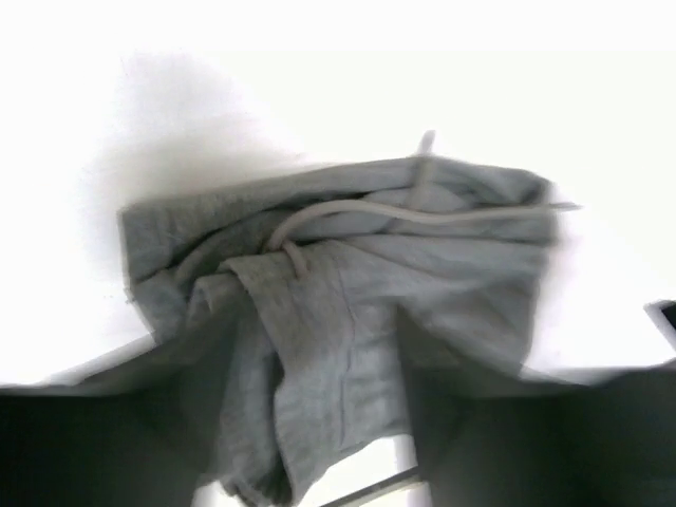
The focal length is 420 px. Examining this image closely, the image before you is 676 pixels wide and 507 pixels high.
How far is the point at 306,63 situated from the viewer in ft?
0.62

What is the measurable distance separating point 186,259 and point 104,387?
144 mm

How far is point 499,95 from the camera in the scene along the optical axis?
0.763ft

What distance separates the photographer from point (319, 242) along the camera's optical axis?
0.734 feet

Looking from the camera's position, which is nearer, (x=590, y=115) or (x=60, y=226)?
(x=60, y=226)

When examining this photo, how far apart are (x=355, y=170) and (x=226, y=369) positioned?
14.1 centimetres

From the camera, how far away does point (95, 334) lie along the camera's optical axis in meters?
0.22

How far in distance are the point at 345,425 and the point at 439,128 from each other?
196mm

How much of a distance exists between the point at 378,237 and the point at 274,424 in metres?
0.13

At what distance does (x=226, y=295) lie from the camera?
204 millimetres

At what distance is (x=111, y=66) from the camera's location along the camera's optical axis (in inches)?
6.41

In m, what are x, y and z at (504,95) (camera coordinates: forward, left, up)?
(0.234, -0.099, 0.091)

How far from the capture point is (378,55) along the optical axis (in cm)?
19.8

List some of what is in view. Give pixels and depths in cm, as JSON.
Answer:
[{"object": "pale drawstring", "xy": [423, 214], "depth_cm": 23.5}, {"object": "shorts", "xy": [359, 296], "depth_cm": 23.6}]

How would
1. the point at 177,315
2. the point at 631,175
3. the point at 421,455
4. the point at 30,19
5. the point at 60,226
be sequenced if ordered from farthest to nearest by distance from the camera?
the point at 631,175
the point at 177,315
the point at 60,226
the point at 30,19
the point at 421,455

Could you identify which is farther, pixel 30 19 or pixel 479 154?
pixel 479 154

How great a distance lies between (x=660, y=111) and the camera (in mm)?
286

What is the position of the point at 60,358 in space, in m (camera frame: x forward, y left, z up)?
(0.220, 0.148, -0.057)
